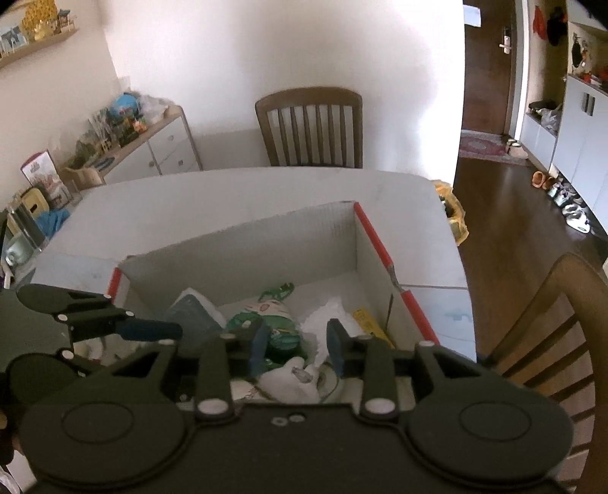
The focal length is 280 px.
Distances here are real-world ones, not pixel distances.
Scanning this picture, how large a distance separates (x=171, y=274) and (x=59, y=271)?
1.464 feet

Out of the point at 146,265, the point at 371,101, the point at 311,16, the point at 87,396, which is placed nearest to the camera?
the point at 87,396

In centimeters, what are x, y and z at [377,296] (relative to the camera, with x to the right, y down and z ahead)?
(8.2, 3.8, 27.8)

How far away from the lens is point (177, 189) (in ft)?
1.987

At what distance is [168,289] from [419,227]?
0.361 metres

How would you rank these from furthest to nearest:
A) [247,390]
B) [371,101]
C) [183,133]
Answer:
[183,133], [371,101], [247,390]

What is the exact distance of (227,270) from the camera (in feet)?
1.035

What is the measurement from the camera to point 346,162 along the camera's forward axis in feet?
3.906

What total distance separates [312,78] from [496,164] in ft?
6.183

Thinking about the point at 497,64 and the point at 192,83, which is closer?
the point at 192,83

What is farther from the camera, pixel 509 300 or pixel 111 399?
pixel 509 300

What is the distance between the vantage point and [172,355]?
0.078m

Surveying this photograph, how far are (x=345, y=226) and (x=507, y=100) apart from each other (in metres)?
2.986

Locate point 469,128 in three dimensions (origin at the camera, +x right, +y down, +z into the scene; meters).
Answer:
(1.725, -1.302, 2.215)

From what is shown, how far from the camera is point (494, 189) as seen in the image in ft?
5.453

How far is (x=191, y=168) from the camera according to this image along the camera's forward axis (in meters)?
1.315

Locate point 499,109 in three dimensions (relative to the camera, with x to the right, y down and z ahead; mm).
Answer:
(2009, -1489, 1972)

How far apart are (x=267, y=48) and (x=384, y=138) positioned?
0.637m

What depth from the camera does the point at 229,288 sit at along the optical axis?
334 mm

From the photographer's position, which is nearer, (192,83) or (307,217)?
(307,217)

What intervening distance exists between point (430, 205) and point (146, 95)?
1.424 meters

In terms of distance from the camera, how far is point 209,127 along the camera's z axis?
1241 mm

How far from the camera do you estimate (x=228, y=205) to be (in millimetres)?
516
